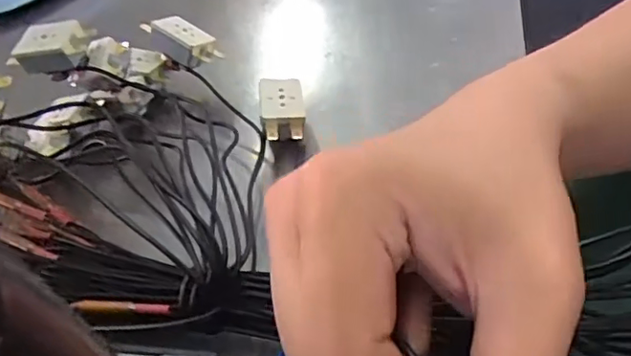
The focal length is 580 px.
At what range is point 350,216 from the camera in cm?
13.6

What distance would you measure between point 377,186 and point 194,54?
0.922 feet

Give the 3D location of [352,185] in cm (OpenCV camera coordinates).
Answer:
(0.9, 0.2, 14.0)

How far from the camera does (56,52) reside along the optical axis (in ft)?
1.137

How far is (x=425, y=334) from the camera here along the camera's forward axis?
15.7 centimetres

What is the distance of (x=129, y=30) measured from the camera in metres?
0.655

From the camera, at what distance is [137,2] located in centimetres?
65.3

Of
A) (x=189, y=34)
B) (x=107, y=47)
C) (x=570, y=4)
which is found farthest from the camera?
(x=570, y=4)

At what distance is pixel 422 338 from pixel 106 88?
0.964ft

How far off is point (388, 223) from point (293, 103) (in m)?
0.227

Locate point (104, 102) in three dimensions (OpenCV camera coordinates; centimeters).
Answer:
(-14.2, -5.0, 39.1)

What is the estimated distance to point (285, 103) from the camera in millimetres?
356

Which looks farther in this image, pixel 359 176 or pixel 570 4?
pixel 570 4

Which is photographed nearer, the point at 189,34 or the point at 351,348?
the point at 351,348

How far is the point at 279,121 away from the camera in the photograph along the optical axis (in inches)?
13.75

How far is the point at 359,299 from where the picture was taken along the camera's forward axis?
0.131 metres

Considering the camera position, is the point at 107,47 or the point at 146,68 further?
the point at 146,68

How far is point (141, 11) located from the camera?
0.659 m

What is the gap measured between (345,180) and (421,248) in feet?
0.086

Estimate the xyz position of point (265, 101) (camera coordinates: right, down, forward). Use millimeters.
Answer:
(-31, -47, 357)

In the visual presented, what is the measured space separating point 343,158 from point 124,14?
1.886 feet

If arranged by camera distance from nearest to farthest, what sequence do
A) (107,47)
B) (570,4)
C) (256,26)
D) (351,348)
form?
(351,348) → (107,47) → (570,4) → (256,26)
